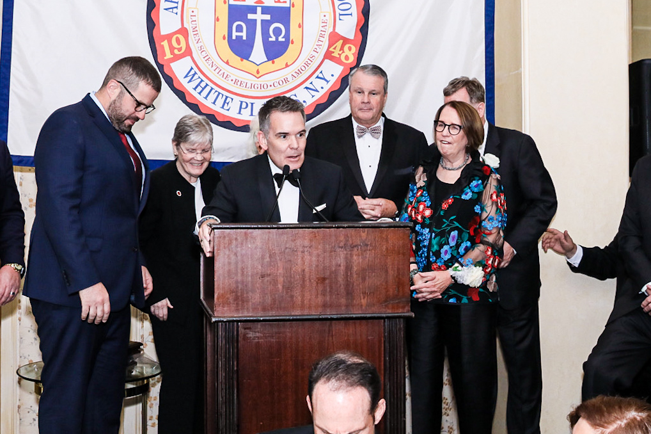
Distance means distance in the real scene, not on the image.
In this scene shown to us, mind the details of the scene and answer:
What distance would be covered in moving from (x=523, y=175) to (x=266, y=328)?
5.24 feet

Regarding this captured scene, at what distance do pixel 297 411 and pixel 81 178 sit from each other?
1162 mm

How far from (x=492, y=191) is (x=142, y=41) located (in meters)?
1.77

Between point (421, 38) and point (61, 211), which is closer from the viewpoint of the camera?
point (61, 211)

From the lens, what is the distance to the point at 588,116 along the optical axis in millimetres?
4493

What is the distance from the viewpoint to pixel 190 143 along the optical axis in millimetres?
3932

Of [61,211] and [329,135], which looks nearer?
[61,211]

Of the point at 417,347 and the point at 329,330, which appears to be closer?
the point at 329,330

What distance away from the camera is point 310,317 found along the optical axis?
9.71ft

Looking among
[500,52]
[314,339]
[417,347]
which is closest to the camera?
[314,339]

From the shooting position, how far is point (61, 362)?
3.40m

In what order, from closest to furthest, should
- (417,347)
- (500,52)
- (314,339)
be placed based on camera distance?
(314,339) → (417,347) → (500,52)

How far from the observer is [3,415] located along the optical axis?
15.7 feet

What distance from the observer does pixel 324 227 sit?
2.95 metres

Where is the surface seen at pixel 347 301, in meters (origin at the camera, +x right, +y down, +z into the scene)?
(0.07, 0.27, 2.98)

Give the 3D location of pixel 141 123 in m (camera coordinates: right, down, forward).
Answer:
(-0.88, -0.44, 4.34)

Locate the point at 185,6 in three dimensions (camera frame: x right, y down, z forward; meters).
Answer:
(-0.66, -0.99, 4.29)

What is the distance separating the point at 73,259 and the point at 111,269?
18 centimetres

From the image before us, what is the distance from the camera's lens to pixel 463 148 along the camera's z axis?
12.2 ft

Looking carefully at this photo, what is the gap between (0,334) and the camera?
4.64 meters

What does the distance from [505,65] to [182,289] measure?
2005 millimetres

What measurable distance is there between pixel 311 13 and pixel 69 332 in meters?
1.95

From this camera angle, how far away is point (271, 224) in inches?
114
